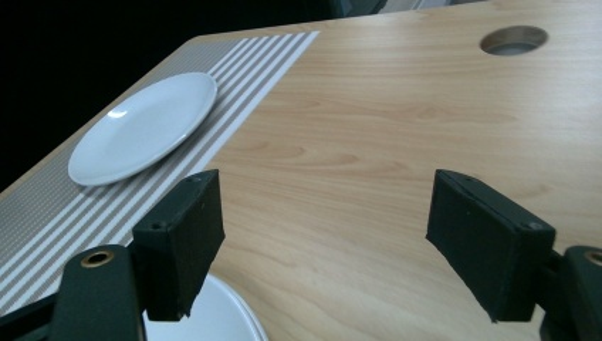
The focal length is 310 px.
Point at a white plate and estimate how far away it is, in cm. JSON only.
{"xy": [142, 128], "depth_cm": 40.8}
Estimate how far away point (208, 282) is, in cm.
17.2
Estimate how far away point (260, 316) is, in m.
0.182
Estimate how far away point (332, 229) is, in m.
0.205
